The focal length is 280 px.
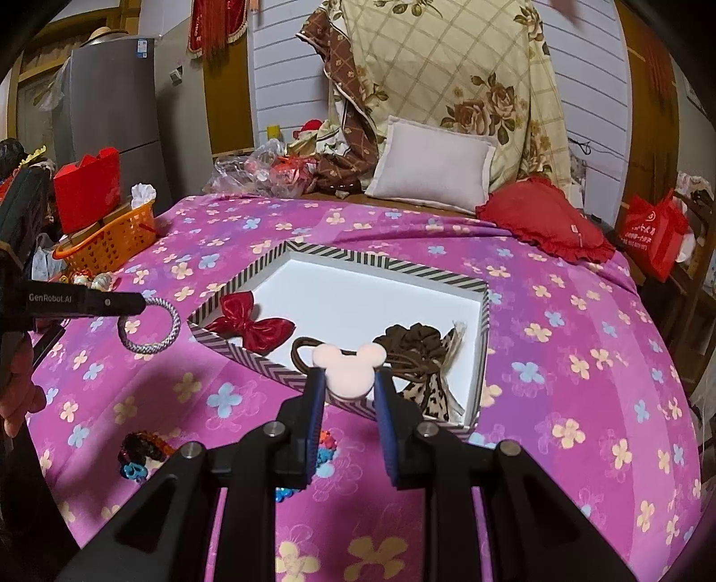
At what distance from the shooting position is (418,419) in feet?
0.276

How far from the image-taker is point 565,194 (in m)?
0.655

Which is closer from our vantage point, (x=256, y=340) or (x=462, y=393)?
(x=462, y=393)

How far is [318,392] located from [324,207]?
66.0cm

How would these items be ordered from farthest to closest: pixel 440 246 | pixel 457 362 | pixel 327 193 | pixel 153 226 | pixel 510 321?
pixel 327 193 → pixel 153 226 → pixel 440 246 → pixel 510 321 → pixel 457 362

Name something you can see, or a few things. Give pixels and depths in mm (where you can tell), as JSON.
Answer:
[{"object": "bracelet", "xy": [154, 324]}, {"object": "red bag", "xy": [653, 233]}, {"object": "orange basket", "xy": [104, 244]}, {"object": "white pillow", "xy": [429, 170], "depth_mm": 785}, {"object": "pink mouse-head hair tie", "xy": [347, 369]}]

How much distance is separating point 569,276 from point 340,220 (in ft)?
1.690

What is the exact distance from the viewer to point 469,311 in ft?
1.122

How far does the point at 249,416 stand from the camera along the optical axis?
23.6cm

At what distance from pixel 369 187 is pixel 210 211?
52.8 centimetres

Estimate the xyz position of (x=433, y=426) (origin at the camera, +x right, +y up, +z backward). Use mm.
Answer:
(28, -38, -77)

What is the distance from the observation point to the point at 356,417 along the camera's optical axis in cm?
23.6

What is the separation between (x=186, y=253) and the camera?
0.528 meters

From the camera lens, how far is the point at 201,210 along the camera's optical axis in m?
0.734

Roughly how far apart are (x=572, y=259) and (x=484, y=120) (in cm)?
62.6

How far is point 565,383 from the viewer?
236 mm

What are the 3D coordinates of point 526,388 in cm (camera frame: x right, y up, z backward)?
(19.6, -8.9, -24.1)

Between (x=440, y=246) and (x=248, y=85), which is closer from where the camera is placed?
(x=440, y=246)
